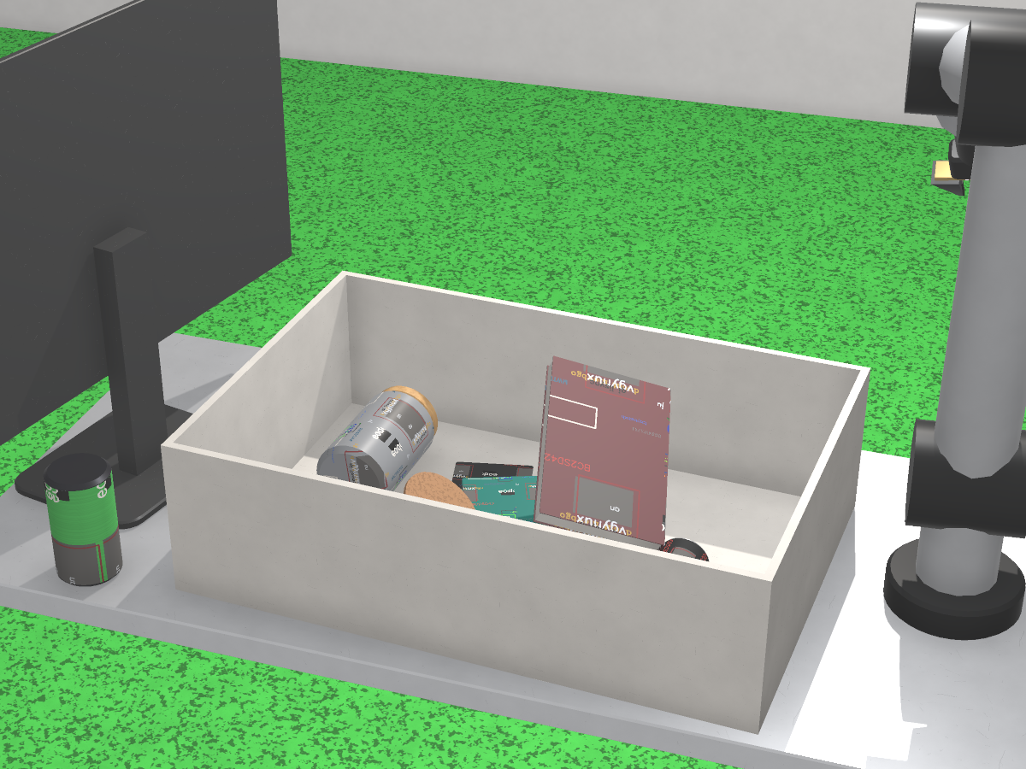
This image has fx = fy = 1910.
Point (768, 306) sits deeper in the scene than the monitor at (132, 214), by 2.27 metres.
From the book at (604, 454) to the monitor at (132, 214) it is 0.55 metres.
The jar at (382, 440) sits 2.01 metres from the camera.
Along the camera's viewing axis, the can at (83, 519) is 1.87 metres out.
The book at (604, 454) sits 1.91 metres from the camera.
